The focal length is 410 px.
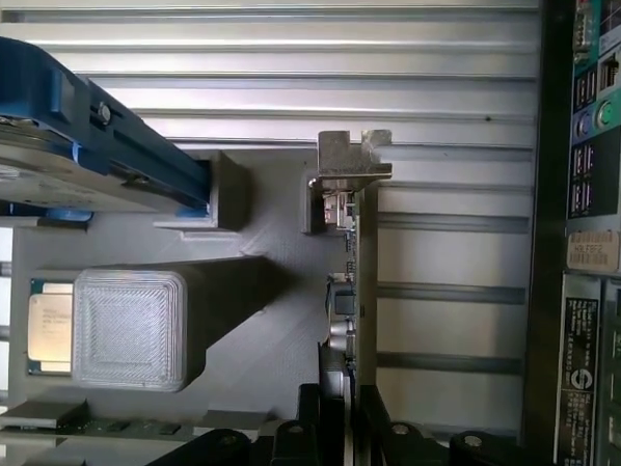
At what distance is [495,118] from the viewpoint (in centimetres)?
22.8

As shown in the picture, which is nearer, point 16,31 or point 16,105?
point 16,105

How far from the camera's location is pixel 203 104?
24.3cm

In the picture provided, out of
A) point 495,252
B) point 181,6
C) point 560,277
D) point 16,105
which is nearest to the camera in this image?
point 16,105

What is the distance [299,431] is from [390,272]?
5.64 inches

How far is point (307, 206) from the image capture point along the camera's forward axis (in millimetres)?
176

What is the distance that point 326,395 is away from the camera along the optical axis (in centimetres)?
12.8

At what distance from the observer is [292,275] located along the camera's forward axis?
0.228 m

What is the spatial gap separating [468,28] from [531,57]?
38mm

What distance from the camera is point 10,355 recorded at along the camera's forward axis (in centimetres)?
23.9

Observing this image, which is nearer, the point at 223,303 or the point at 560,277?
the point at 223,303

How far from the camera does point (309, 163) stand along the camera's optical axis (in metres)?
0.231

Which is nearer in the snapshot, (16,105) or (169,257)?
(16,105)

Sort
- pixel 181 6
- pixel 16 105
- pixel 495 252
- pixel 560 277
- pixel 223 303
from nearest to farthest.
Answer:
1. pixel 16 105
2. pixel 223 303
3. pixel 560 277
4. pixel 495 252
5. pixel 181 6

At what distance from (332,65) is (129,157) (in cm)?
15.2

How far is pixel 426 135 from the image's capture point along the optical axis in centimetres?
23.1

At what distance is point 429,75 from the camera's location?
0.232m

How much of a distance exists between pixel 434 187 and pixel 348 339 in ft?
0.411

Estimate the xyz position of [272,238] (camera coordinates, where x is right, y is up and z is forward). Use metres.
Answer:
(-0.021, -0.003, 0.230)

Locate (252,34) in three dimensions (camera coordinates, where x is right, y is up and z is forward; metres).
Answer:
(-0.034, 0.117, 0.242)

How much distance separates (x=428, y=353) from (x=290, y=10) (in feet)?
0.698

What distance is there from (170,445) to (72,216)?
0.446 feet

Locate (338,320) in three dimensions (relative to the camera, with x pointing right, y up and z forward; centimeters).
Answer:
(1.0, -3.0, 14.1)
